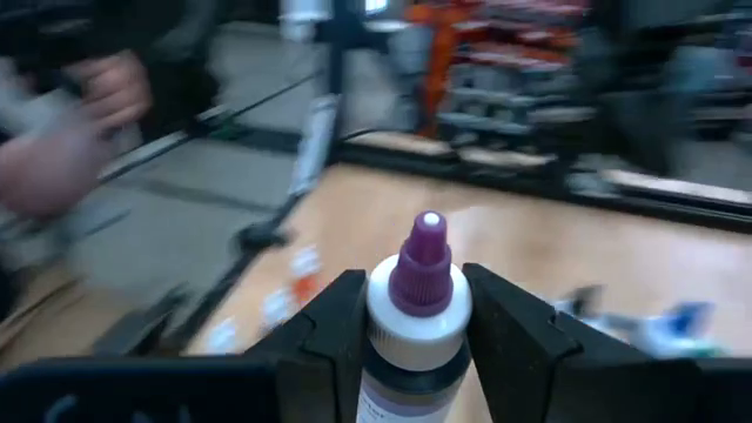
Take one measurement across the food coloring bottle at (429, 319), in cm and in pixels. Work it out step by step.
Actual span ~ 2.3 cm
Edge pixels: (369, 315), (467, 322)
Span in the image = sqrt((467 - 369)**2 + (322 - 315)**2) = 98 px
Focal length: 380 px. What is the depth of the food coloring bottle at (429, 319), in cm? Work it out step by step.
Depth = focal length * actual span / span in the image = 380 * 2.3 / 98 = 8.9 cm
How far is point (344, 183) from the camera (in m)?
0.57
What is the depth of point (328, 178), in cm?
58.0
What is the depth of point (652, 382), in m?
0.04
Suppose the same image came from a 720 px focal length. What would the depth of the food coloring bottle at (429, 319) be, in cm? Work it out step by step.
Depth = focal length * actual span / span in the image = 720 * 2.3 / 98 = 16.9 cm
